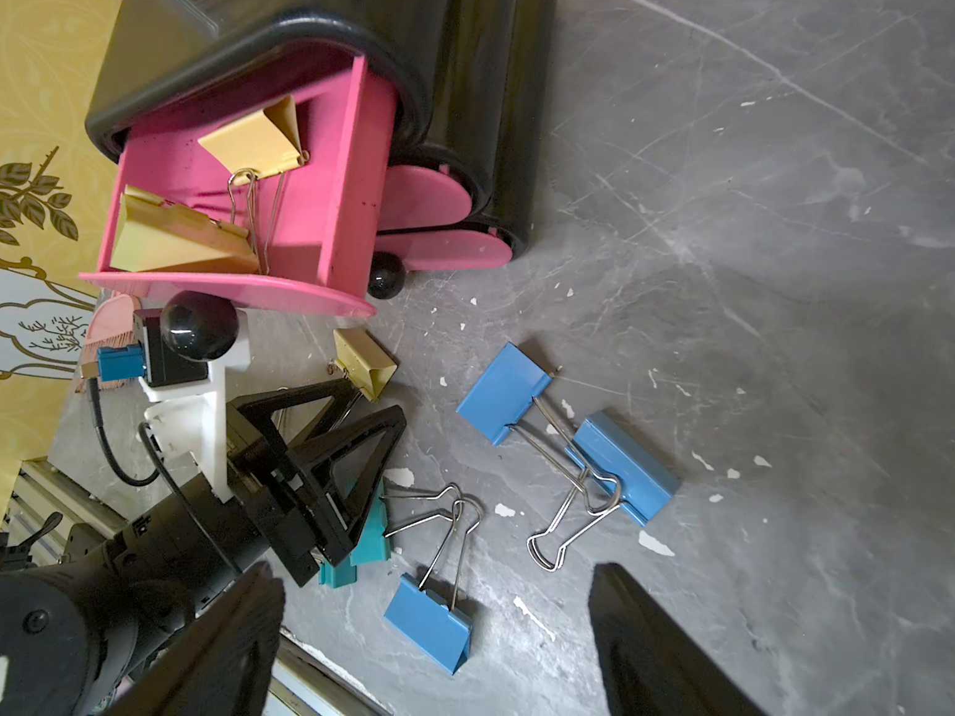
- If the blue clip at (512, 381) and the pale yellow folding binder clip at (256, 144) swapped places, which way would the blue clip at (512, 381) have to move across the image, left or right?
= left
- To back away from the pale yellow folding binder clip at (256, 144), should the gripper move toward the left or right side of the image?
= right
- Reading the image line by line, starting at the top like a page of text, which of the blue clip at (512, 381) or the pale yellow folding binder clip at (256, 144) comes later?
= the blue clip
